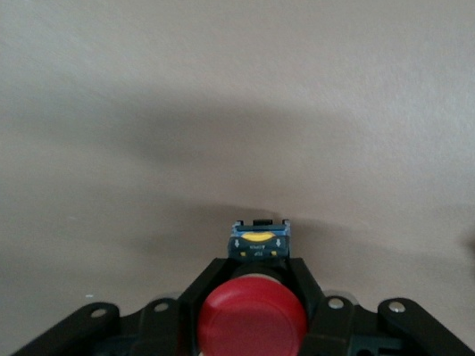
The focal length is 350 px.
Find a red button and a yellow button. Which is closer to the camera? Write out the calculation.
Red button: at (253, 316), depth ≈ 11.6 cm
Yellow button: at (256, 237), depth ≈ 15.2 cm
Depths: 11.6 < 15.2
Answer: red button
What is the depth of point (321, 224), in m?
0.21
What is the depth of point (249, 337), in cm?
11.6
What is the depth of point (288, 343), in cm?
11.6
